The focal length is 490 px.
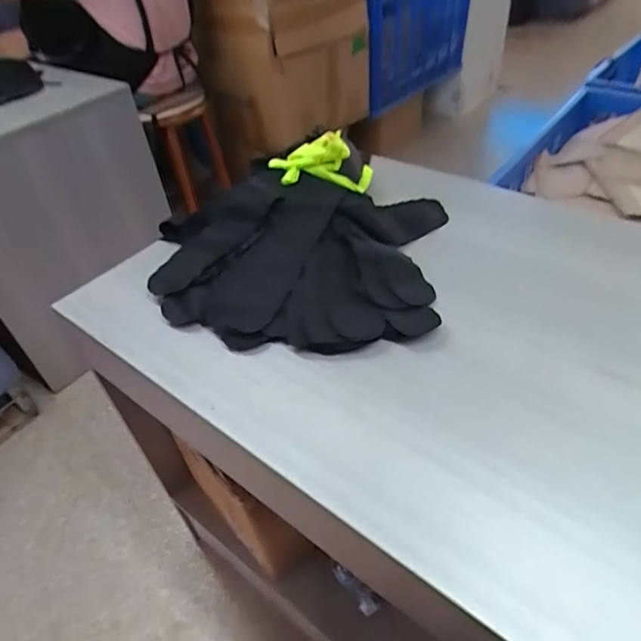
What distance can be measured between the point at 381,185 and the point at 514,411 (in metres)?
0.429

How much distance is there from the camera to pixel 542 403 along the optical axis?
0.497m

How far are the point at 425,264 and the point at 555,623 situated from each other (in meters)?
0.433

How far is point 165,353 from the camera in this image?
59.5 cm

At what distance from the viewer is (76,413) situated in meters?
1.425

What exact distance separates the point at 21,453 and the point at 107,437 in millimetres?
242

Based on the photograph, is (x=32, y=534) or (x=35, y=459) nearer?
(x=32, y=534)

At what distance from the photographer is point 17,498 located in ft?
4.146

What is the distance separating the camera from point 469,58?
8.265ft

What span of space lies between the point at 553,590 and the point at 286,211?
52.8 centimetres

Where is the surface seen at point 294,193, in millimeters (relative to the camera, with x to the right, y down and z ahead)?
(-37, -183, 708)

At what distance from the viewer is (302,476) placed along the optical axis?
0.465m

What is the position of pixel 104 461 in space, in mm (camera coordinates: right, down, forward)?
(-572, 374, 1307)

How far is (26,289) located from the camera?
4.768ft

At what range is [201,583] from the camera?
109.6cm

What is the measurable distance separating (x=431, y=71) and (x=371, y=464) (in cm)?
225.8

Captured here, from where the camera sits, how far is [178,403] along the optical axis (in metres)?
0.551

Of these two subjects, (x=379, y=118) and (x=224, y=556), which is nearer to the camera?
(x=224, y=556)

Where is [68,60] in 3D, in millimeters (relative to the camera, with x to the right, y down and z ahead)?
(-804, -828, 1572)

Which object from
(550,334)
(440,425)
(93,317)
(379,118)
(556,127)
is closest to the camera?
(440,425)

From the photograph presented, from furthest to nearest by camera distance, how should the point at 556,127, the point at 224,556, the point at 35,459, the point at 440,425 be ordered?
the point at 556,127, the point at 35,459, the point at 224,556, the point at 440,425

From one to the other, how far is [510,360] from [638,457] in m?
0.147

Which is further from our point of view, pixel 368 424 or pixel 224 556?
pixel 224 556
